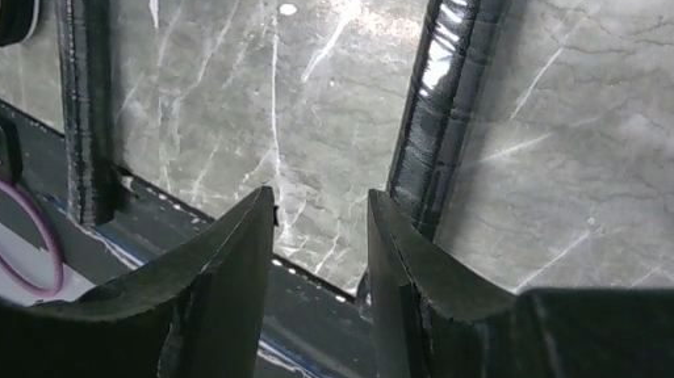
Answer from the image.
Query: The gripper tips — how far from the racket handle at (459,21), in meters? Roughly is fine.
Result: approximately 0.07 meters
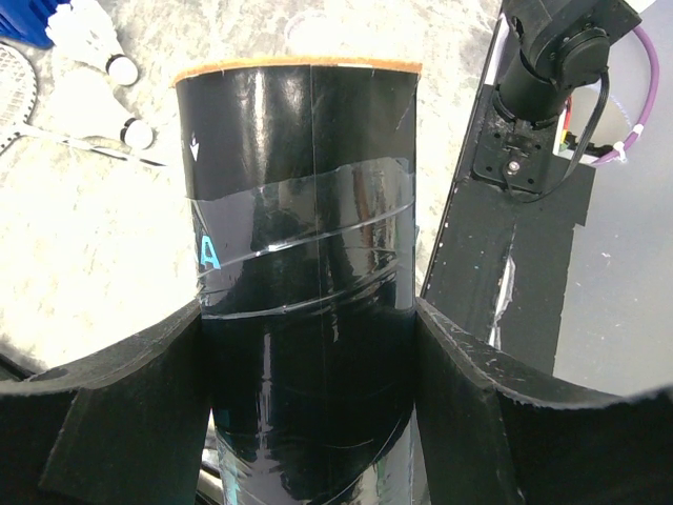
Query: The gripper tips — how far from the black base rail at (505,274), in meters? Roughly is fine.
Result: approximately 0.26 meters
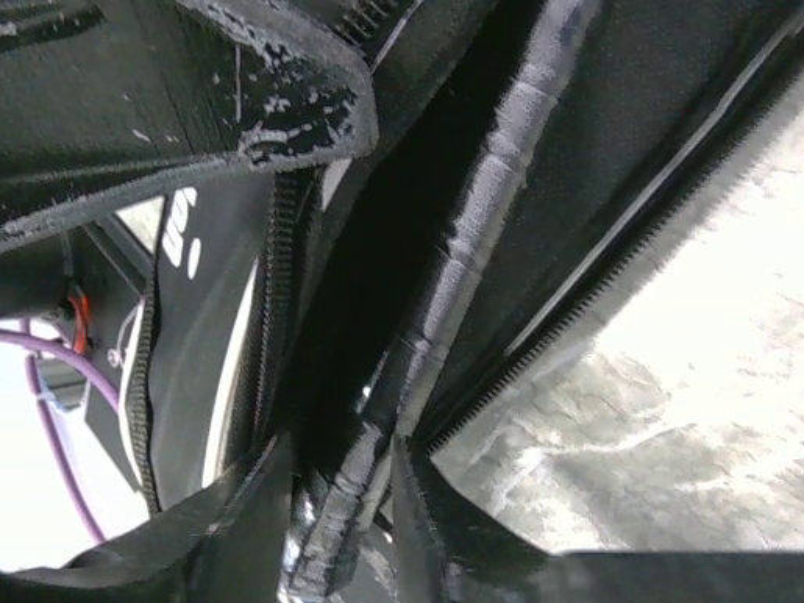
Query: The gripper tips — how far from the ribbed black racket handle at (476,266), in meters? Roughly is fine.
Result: approximately 0.05 meters
